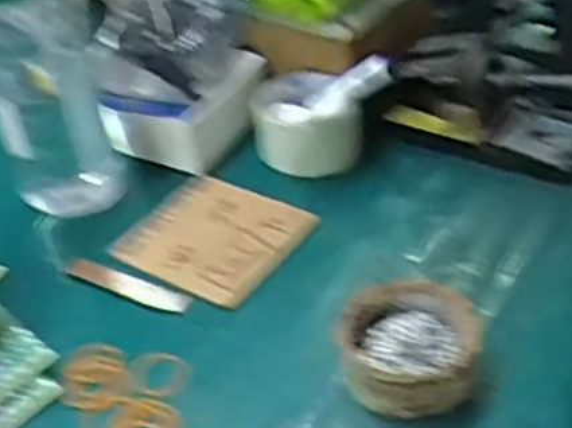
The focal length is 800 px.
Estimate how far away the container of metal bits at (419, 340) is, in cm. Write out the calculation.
Edges: (335, 337), (484, 337)
Real size ≈ 9.0 cm
Size in the image = 484 − 335 = 149 px
Distance = focal length × real size / size in the image = 800 × 9.0 / 149 = 48.3 cm
